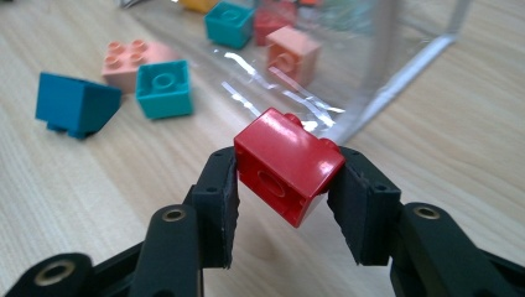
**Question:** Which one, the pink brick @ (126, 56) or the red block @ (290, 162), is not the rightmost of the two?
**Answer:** The pink brick.

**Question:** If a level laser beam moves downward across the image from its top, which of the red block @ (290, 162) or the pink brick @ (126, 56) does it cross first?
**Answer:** The pink brick.

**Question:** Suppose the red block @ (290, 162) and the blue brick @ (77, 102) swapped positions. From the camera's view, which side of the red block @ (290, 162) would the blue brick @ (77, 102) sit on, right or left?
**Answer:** Right.

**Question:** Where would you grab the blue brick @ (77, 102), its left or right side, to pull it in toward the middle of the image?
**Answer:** Right.

